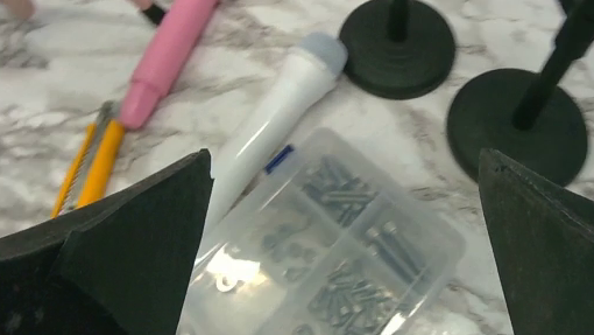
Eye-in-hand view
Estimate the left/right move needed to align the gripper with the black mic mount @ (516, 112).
Right by 128mm
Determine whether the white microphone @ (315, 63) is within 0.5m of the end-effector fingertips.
Yes
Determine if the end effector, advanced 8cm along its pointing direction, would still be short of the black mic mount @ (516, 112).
Yes
